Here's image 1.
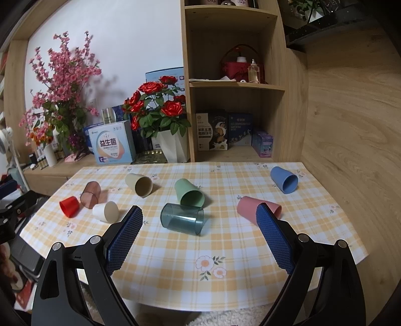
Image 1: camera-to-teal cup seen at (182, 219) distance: 33.5 centimeters
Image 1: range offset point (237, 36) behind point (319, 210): 30.8 centimeters
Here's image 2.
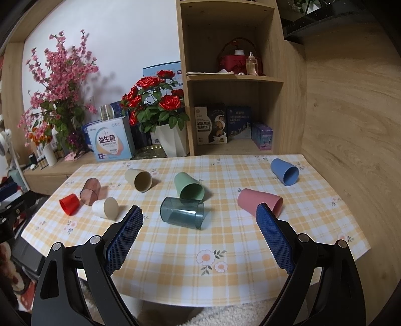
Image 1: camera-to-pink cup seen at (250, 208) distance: 35.9 centimeters
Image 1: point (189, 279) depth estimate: 25.0 centimeters
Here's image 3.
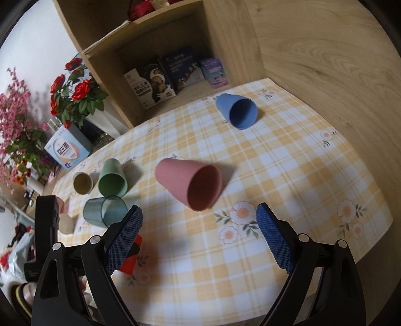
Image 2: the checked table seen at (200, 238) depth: 33.2 centimeters
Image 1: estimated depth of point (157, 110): 58.4 centimeters
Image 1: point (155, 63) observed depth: 81.6 centimeters
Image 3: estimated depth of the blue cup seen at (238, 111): 35.5 centimeters
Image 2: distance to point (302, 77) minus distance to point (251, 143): -38.6 centimeters
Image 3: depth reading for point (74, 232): 31.9 centimeters
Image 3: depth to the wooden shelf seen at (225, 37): 36.0 centimeters
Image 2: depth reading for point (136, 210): 10.2 centimeters
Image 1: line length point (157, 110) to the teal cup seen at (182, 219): 44.2 centimeters
